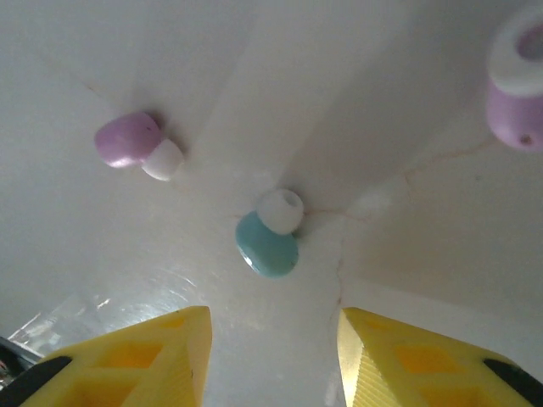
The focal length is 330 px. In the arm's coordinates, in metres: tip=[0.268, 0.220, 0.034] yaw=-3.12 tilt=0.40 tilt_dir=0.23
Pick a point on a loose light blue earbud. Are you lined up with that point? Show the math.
Loose light blue earbud: at (271, 238)
Going straight down, the gripper lands at: (298, 274)
Error right in the image ≈ -0.006 m
Error up in the image ≈ 0.021 m
Image right, in the arm's axes = (cos(yaw), sin(yaw)) = (cos(-3.12), sin(-3.12)) = (-1.000, -0.022)
Image up, in the arm's axes = (-sin(yaw), cos(yaw)) = (0.022, -1.000)
Move = error right × image right + error up × image up = -0.006 × (-1.000, -0.022) + 0.021 × (0.022, -1.000) = (0.006, -0.021) m
New position = tip + move = (0.268, 0.220) + (0.006, -0.021) = (0.274, 0.199) m
Distance to move = √(0.006² + (-0.021)²) = 0.022 m
Lined up (within 0.02 m)? 0.022 ≥ 0.02, so no
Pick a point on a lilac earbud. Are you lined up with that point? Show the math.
Lilac earbud: at (136, 142)
Going straight down, the gripper lands at: (298, 274)
Error right in the image ≈ -0.046 m
Error up in the image ≈ 0.044 m
Image right, in the arm's axes = (cos(yaw), sin(yaw)) = (cos(-3.12), sin(-3.12)) = (-1.000, -0.022)
Image up, in the arm's axes = (-sin(yaw), cos(yaw)) = (0.022, -1.000)
Move = error right × image right + error up × image up = -0.046 × (-1.000, -0.022) + 0.044 × (0.022, -1.000) = (0.047, -0.043) m
New position = tip + move = (0.268, 0.220) + (0.047, -0.043) = (0.315, 0.177) m
Distance to move = √(0.047² + (-0.043)²) = 0.064 m
Lined up (within 0.02 m)? 0.064 ≥ 0.02, so no
